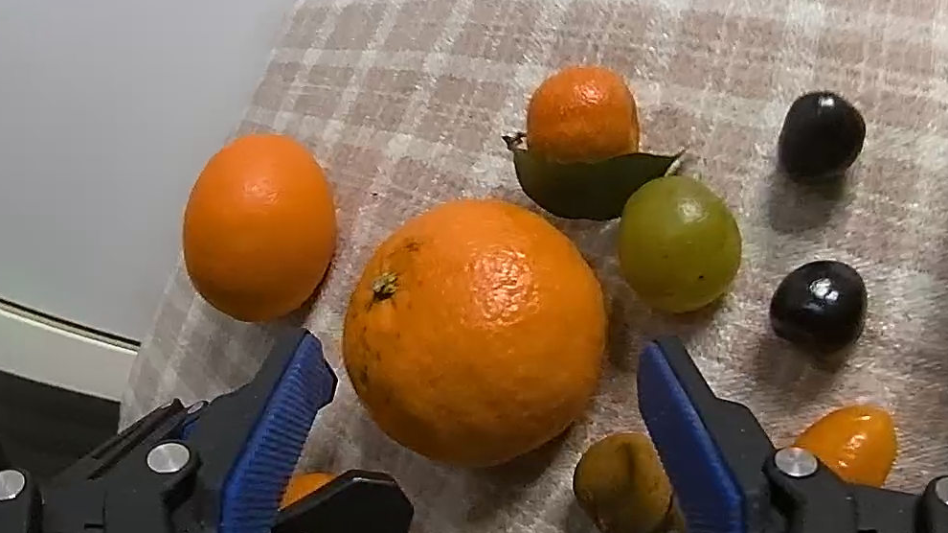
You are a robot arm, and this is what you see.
Input: distance from camera to the green grape? Reply in plain English.
Output: From the viewpoint of this photo, the green grape is 13.6 centimetres away.
Input: Teleop here, how wide is the big orange located at [477, 319] so I can set the jaws? Reply in plain English.
Output: Width-wise, the big orange located at [477, 319] comes in at 6.8 centimetres.
Input: Can you estimate how far the big orange located at [477, 319] is from the green grape located at [679, 237]? Reply in plain English.
Output: The green grape located at [679, 237] and the big orange located at [477, 319] sit about 5.2 centimetres from each other.
